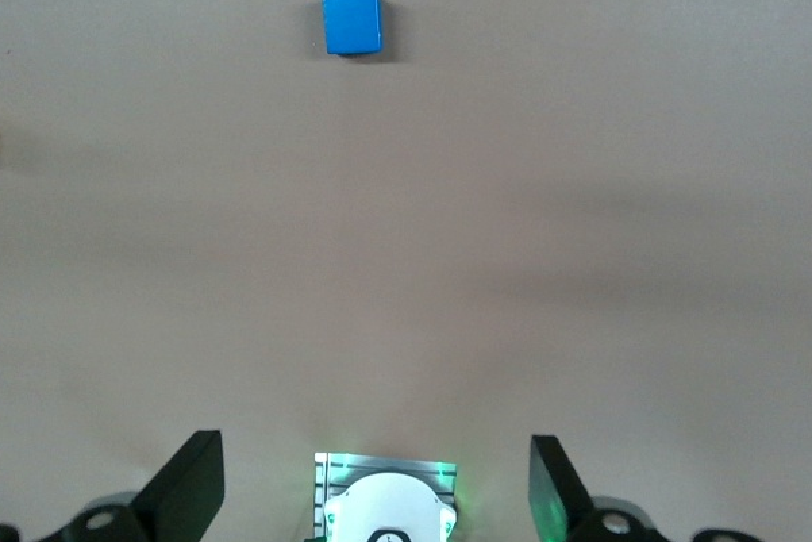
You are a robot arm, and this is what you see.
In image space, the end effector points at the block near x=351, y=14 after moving up.
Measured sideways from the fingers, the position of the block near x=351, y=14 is 4.5cm left.
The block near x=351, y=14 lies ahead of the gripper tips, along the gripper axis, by 33.6cm.
